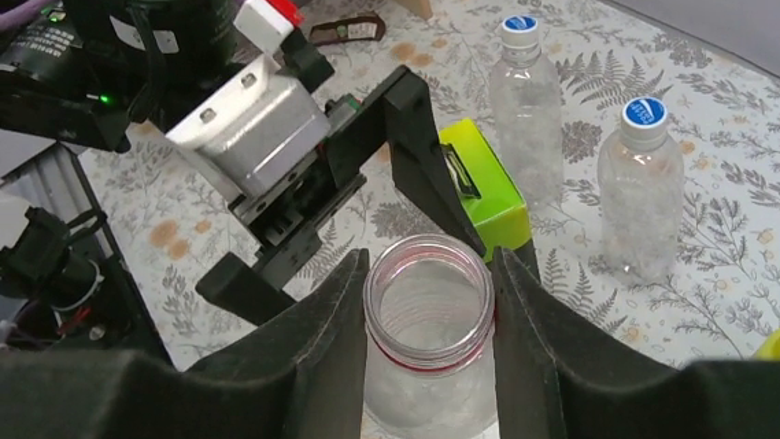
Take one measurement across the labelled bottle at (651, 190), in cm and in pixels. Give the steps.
True size ≈ 5.8 cm
Opposite edges: (601, 190), (681, 190)
Size in pixels = 681 - 601 = 80 px
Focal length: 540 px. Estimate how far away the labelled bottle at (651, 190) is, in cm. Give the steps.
Distance from the camera = focal length × true size / size in pixels = 540 × 5.8 / 80 = 39.1 cm
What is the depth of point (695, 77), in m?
0.639
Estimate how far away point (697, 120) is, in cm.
60.3
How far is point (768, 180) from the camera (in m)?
0.540
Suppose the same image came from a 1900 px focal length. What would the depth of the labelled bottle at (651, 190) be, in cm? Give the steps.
Distance from the camera = focal length × true size / size in pixels = 1900 × 5.8 / 80 = 137.8 cm
